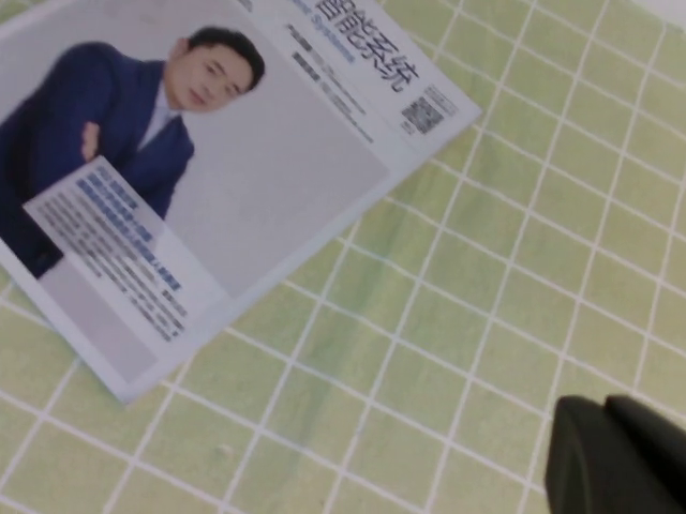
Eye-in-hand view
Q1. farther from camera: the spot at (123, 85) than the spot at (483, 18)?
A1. No

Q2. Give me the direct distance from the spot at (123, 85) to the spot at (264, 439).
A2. Approximately 224 mm

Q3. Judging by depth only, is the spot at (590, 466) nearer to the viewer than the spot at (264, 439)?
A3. Yes

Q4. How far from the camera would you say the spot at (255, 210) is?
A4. Approximately 386 mm

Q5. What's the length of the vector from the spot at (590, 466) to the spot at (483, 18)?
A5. Approximately 446 mm

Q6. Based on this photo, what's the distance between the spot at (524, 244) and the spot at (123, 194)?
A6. Approximately 250 mm

